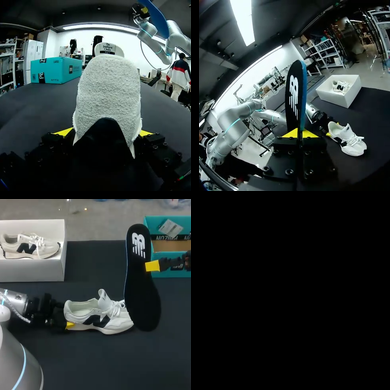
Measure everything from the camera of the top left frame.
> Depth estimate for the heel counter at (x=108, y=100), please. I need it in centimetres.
Around 6.6 cm.
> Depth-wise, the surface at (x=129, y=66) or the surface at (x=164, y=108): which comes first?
The surface at (x=129, y=66).
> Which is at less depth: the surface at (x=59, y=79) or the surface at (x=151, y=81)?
The surface at (x=59, y=79).
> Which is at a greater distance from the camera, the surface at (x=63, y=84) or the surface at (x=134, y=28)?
The surface at (x=134, y=28).
